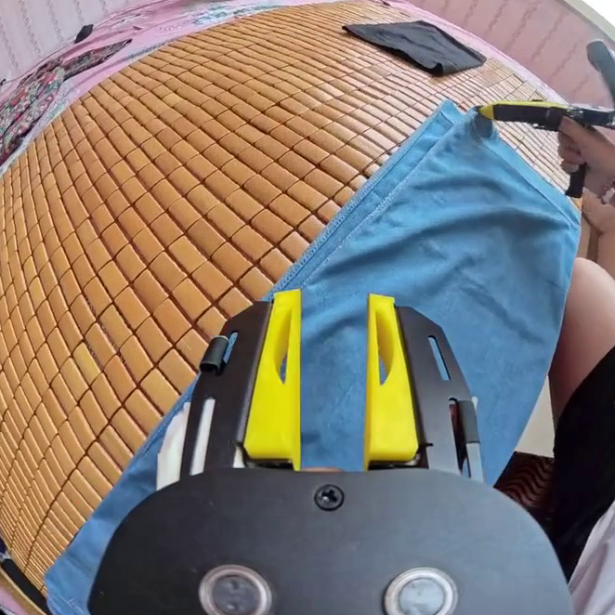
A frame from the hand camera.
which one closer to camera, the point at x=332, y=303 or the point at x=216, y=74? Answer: the point at x=332, y=303
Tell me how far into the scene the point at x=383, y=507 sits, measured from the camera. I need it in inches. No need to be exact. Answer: 2 in
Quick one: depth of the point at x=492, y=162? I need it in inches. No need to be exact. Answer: 11 in
